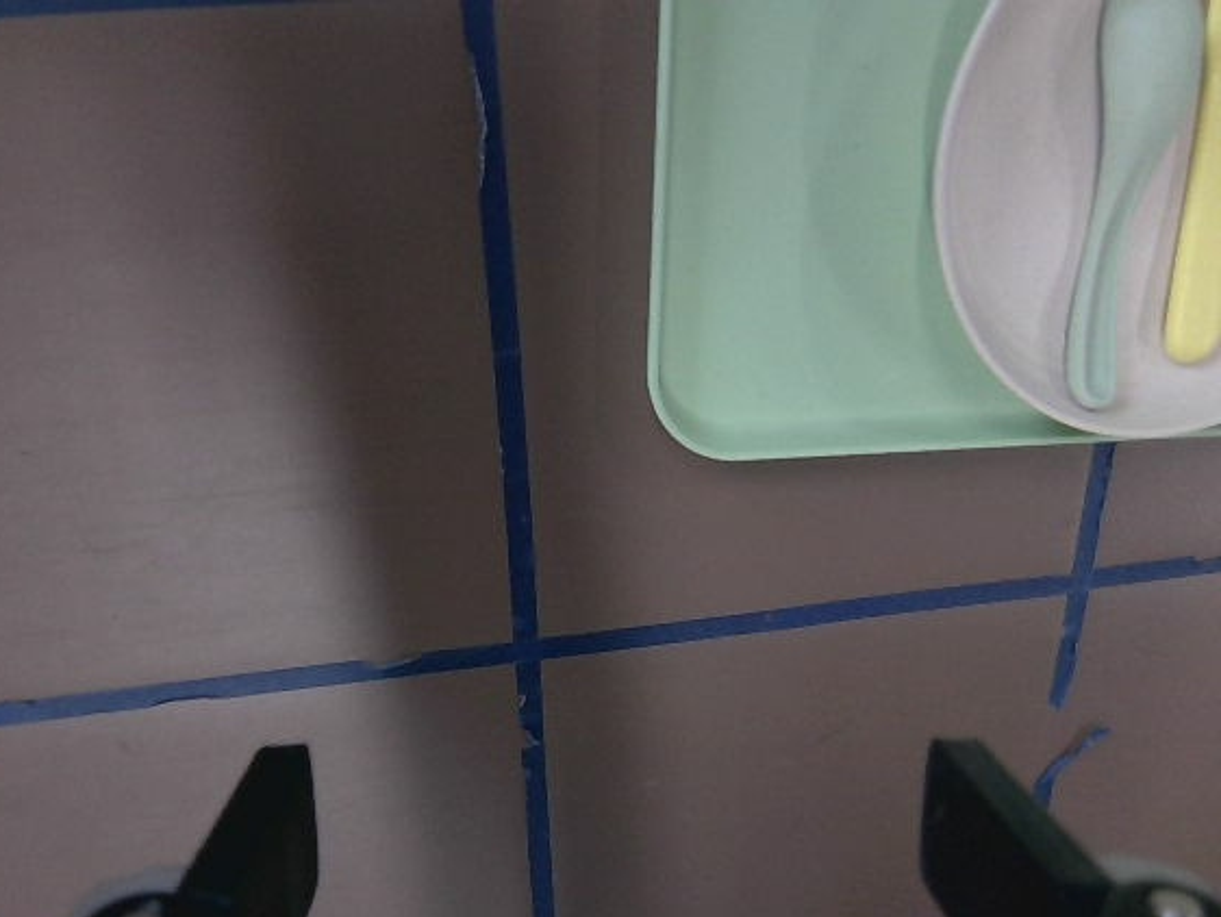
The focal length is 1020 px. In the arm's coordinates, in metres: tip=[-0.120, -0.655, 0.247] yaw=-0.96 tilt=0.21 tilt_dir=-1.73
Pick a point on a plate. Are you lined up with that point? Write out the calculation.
Plate: at (1020, 131)
Where the gripper would land: (494, 416)
Error right in the picture: about 0.185 m
Error up in the picture: about 0.094 m
Picture right, in the arm's axes = (cos(yaw), sin(yaw)) = (cos(-0.96), sin(-0.96)) = (0.574, -0.819)
Picture up, in the arm's axes = (-sin(yaw), cos(yaw)) = (0.819, 0.574)
Move = error right * picture right + error up * picture up = 0.185 * (0.574, -0.819) + 0.094 * (0.819, 0.574) = (0.183, -0.098) m
Target = tip + move = (-0.120, -0.655) + (0.183, -0.098) = (0.063, -0.753) m
Length of the move = sqrt(0.183^2 + (-0.098)^2) = 0.208 m
Lined up (within 0.02 m)? 0.208 >= 0.02, so no
